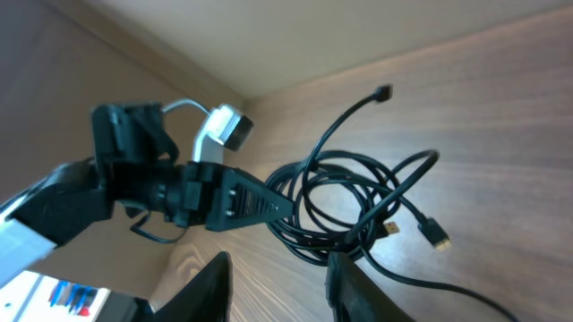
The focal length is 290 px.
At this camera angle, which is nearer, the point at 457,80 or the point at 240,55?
the point at 457,80

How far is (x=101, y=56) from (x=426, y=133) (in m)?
0.91

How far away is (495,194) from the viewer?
1.103 ft

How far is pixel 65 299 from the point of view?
1707mm

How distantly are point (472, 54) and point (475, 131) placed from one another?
0.469 ft

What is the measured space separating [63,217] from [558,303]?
473mm

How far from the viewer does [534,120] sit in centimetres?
34.1

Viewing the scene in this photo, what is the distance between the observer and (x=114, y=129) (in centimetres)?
29.5

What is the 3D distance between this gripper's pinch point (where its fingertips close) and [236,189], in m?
0.21

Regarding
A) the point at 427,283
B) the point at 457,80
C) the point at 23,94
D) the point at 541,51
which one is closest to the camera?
the point at 427,283

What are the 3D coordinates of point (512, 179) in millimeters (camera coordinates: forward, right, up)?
(331, 264, -22)

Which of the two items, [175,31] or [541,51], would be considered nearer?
[541,51]

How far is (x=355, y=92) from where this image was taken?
62.6 cm

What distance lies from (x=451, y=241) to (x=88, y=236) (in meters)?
0.93

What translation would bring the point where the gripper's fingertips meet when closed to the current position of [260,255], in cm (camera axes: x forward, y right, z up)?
(52.2, -5.0, -16.7)

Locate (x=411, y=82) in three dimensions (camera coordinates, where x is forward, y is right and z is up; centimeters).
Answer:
(51.7, 22.9, 13.9)

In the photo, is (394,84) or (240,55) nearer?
(394,84)

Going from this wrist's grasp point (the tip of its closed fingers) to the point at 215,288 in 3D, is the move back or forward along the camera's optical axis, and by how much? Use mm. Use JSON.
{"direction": "back", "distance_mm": 22}

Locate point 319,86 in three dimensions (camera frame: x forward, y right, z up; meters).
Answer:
(0.753, 0.092, 0.192)

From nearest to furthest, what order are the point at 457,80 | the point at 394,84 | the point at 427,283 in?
the point at 427,283, the point at 457,80, the point at 394,84

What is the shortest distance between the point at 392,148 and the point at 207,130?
31.3cm

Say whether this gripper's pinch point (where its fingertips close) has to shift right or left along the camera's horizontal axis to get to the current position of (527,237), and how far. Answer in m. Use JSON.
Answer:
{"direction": "right", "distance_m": 0.253}

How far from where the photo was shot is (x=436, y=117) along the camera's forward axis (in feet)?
1.46

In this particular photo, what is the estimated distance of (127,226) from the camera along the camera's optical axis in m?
0.90

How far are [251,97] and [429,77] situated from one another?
69.6 cm

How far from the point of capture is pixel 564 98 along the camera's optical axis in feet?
1.08

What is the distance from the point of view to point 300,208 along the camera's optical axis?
587 millimetres
